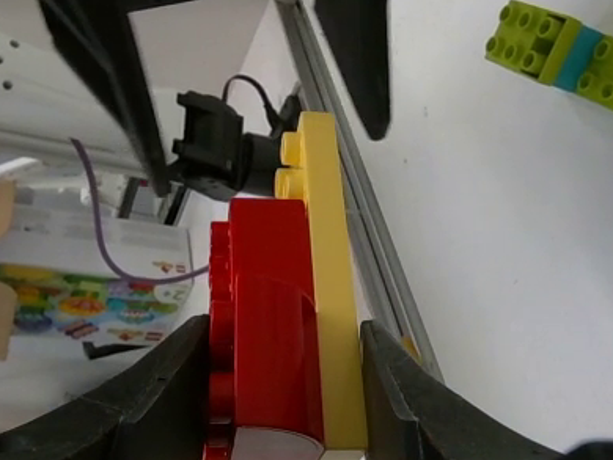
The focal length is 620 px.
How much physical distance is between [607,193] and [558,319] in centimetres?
7.0

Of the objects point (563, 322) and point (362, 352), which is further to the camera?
point (563, 322)

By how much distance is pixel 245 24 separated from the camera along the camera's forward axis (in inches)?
33.12

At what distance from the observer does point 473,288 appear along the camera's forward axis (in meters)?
0.390

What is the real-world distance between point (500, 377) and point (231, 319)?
268 millimetres

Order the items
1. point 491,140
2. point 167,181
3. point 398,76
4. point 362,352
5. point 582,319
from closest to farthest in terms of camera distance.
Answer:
point 362,352
point 167,181
point 582,319
point 491,140
point 398,76

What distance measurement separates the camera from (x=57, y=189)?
1021mm

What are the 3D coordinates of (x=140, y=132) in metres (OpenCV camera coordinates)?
(-0.049, -0.029, 0.183)

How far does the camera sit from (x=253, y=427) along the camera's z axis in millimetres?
114

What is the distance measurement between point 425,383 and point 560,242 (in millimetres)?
262

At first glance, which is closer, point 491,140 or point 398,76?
point 491,140

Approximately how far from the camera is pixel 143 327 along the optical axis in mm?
1010

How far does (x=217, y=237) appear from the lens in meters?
0.151

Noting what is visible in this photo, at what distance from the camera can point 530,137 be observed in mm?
367

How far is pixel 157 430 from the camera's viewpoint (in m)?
0.089

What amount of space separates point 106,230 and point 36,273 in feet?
0.404

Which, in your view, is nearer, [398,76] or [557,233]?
[557,233]

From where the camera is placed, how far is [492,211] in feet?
1.265

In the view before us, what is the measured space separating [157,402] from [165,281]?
0.867 metres

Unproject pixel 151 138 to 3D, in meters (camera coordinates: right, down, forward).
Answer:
(-0.046, -0.027, 0.184)

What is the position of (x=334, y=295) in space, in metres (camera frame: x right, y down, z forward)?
(0.006, 0.015, 0.138)

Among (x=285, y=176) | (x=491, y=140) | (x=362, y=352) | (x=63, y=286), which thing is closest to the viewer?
(x=362, y=352)

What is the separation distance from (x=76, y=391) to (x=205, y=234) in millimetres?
2239
